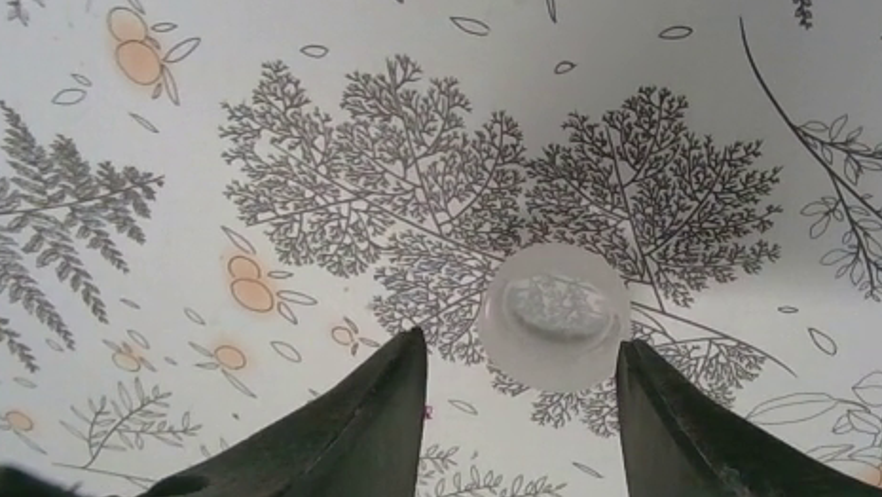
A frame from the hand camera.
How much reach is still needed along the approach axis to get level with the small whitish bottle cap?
18mm.

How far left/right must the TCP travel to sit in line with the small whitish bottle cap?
Right by 8mm.

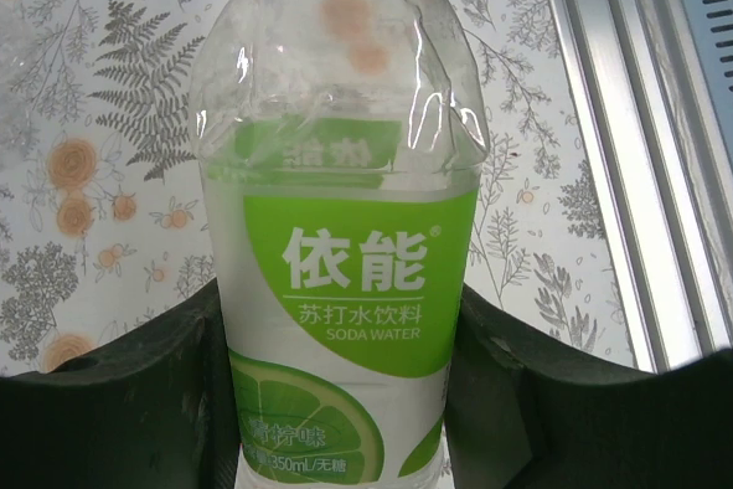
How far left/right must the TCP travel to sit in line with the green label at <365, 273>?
Right by 4mm.

